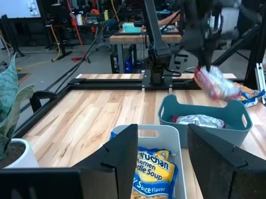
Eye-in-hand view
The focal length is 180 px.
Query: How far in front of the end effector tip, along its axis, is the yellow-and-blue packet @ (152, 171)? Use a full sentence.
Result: The yellow-and-blue packet @ (152, 171) lies ahead of the gripper tips, along the gripper axis, by 142 mm.
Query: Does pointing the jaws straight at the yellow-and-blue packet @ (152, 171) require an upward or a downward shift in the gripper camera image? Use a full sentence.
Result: As shown by the wrist cam, the gripper reaches the yellow-and-blue packet @ (152, 171) in aim by moving down.
